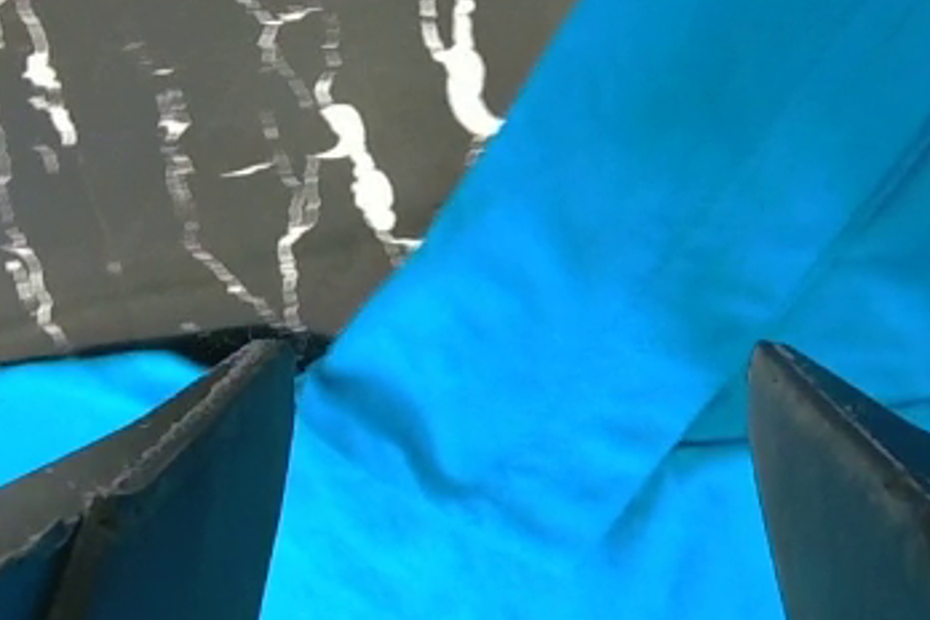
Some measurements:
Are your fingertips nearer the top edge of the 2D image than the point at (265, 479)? yes
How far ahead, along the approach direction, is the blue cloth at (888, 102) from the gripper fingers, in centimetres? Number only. 3
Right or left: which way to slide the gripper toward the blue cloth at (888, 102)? right
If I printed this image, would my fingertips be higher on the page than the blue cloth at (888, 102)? no
